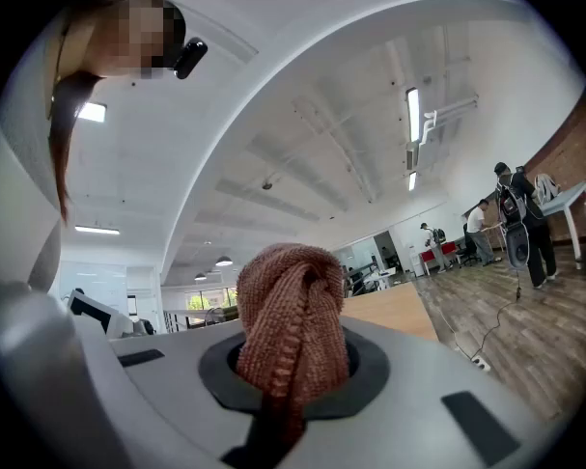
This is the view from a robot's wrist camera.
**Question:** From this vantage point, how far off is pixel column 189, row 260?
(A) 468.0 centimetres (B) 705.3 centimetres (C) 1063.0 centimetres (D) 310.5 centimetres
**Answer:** (B)

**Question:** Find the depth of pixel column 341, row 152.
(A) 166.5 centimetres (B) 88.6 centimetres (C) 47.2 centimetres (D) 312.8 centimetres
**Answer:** (D)

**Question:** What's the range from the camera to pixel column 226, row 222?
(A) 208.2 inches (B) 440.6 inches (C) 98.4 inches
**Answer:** (A)

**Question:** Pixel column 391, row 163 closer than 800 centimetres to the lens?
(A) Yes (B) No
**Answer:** (A)

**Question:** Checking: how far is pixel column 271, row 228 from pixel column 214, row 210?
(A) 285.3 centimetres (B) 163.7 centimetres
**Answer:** (A)

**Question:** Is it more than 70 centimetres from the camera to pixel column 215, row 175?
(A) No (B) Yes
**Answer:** (B)

